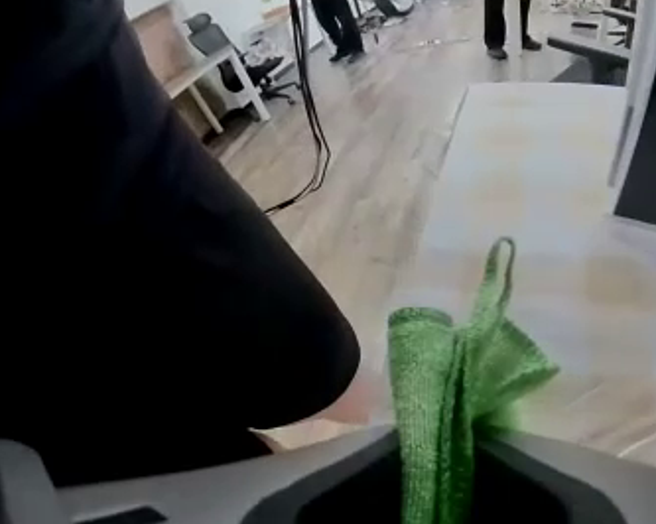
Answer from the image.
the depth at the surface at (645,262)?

approximately 0.11 metres

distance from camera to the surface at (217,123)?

approximately 3.51 metres

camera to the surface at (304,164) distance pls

approximately 2.07 metres

